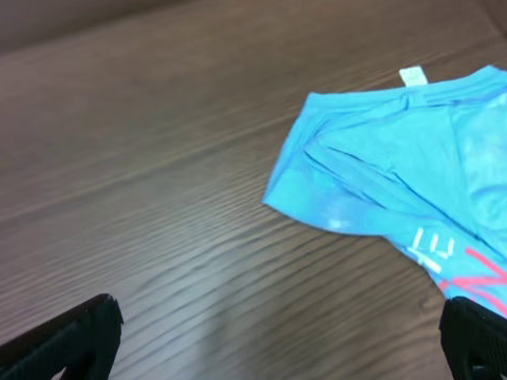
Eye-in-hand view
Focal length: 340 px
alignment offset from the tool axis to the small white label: right by 14.0 centimeters and up by 3.0 centimeters
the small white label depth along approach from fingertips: 31.0 centimeters
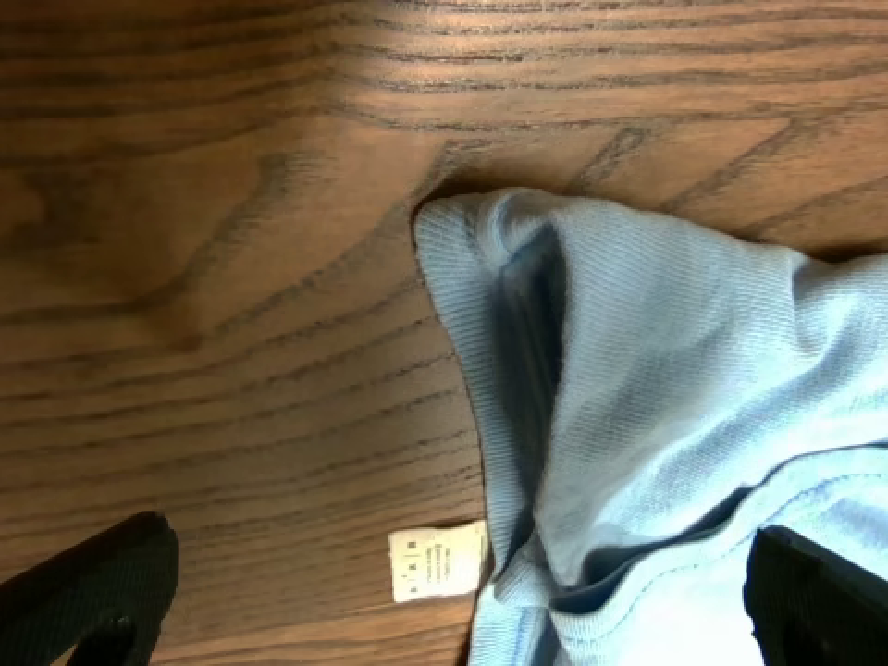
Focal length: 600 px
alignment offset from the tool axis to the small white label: left by 0.7 centimeters and down by 4.7 centimeters
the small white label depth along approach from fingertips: 4.3 centimeters
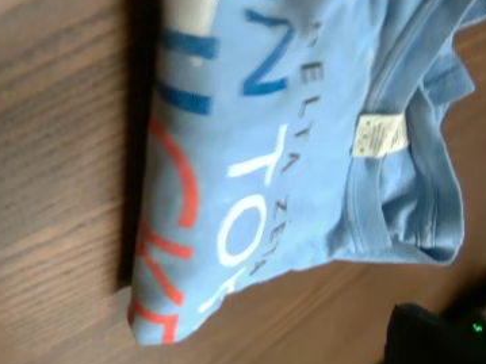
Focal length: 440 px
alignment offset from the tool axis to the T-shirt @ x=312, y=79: right by 6.3 centimeters and up by 1.6 centimeters
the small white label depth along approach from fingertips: 17.2 centimeters
